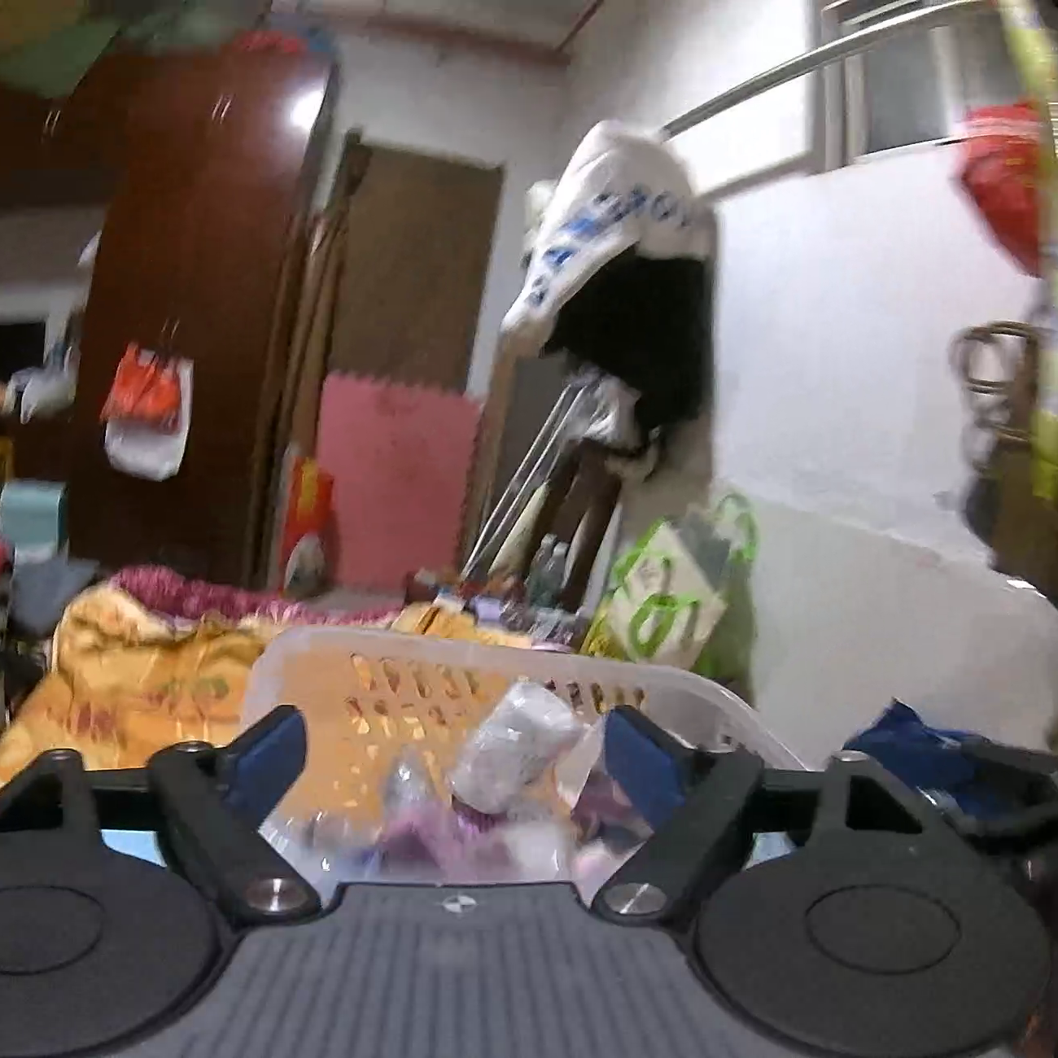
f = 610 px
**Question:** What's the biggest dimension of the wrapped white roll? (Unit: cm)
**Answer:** Approx. 7.3 centimetres

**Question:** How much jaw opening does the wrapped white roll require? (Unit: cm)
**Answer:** Approx. 4.2 centimetres

